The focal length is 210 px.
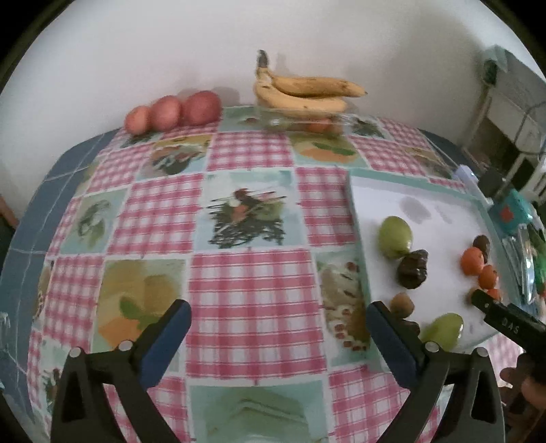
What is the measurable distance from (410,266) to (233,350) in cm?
18.2

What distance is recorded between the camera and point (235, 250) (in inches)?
8.50

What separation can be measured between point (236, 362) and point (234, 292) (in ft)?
0.218

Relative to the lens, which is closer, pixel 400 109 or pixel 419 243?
pixel 419 243

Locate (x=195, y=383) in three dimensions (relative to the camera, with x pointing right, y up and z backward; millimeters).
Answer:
(-71, -126, -142)

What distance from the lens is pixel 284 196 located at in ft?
0.851

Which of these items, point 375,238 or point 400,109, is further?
point 400,109

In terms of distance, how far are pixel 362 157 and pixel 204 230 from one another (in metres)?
0.269

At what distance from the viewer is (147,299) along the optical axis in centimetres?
18.0

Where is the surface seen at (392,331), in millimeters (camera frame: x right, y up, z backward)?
(50, -39, -74)

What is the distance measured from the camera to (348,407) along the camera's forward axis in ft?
0.439

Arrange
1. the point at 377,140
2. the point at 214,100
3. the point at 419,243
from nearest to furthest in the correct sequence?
the point at 419,243 → the point at 214,100 → the point at 377,140

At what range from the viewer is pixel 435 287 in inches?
7.64

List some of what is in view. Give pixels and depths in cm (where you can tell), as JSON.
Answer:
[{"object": "glass bowl", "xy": [307, 121]}, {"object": "tray", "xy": [357, 218], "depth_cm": 20.6}]

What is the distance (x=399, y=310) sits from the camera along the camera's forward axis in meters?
0.167

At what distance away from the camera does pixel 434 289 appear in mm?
193

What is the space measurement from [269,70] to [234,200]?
25.8 centimetres

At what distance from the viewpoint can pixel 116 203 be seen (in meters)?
0.246
